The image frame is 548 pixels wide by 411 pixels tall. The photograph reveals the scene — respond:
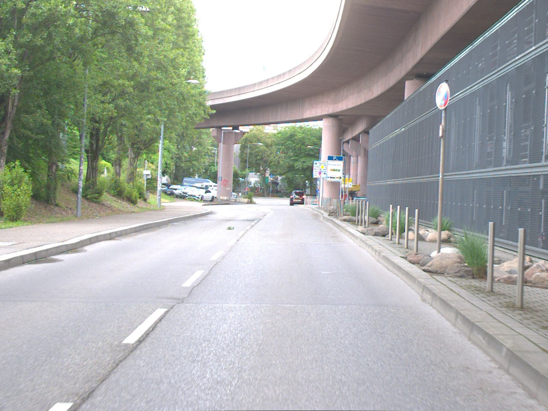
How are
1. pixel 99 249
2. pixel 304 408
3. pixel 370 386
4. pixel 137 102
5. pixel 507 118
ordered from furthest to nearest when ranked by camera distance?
pixel 137 102 → pixel 507 118 → pixel 99 249 → pixel 370 386 → pixel 304 408

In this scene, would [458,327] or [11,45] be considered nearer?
[458,327]

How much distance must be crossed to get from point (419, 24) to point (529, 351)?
56.4 meters

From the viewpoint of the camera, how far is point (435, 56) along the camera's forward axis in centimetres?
5938

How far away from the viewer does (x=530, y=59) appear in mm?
27875

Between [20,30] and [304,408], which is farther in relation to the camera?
[20,30]

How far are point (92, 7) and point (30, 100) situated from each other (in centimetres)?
376

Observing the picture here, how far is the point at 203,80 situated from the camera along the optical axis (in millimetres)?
74987

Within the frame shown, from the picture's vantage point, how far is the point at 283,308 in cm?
1445

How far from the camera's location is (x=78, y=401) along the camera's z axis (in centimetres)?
817

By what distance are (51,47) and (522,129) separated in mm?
17088

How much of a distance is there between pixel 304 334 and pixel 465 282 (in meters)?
5.15

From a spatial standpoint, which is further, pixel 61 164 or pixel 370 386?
pixel 61 164

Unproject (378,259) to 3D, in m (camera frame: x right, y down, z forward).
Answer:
(2.12, 1.08, 23.76)

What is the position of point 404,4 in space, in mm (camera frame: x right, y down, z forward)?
(6554, -10005, 58711)

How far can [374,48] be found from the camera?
78.5 meters

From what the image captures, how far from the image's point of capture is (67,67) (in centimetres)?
4005

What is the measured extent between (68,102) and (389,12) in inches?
937

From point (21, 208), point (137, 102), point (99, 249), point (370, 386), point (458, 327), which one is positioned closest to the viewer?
point (370, 386)

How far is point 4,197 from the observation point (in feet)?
130

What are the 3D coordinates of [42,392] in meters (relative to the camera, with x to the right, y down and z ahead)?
(-1.66, 1.34, 8.48)

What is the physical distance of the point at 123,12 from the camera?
38370mm

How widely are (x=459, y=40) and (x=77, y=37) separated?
19.4 meters
